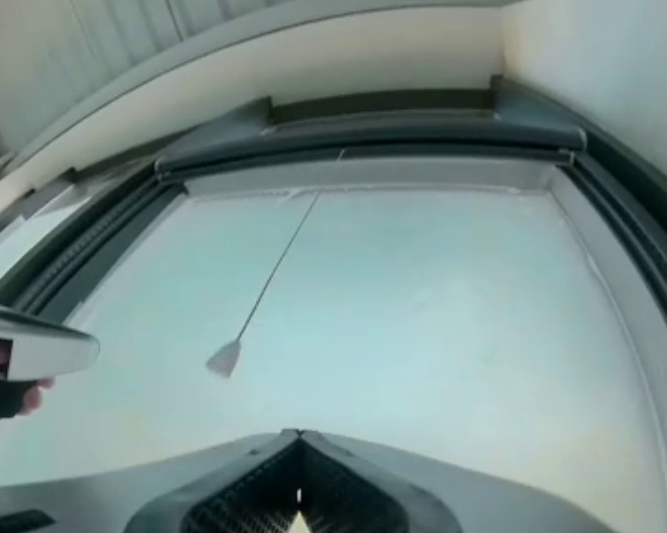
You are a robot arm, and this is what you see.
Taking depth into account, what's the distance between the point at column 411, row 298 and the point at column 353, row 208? The distance of the point at column 411, row 298 from the point at column 353, row 208 is about 216 mm.
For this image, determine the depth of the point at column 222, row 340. Looking through the camera, the point at column 222, row 340 is about 292 mm away.
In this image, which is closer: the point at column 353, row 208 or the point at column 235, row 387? Measured from the camera, the closer of the point at column 353, row 208 and the point at column 235, row 387 is the point at column 235, row 387.
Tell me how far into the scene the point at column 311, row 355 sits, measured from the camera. From the viewpoint of this photo, the point at column 311, row 355 is 267 mm away.
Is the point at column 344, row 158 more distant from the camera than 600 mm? No
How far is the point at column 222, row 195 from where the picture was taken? The estimated depth of the point at column 222, row 195 from the camera is 595 mm.
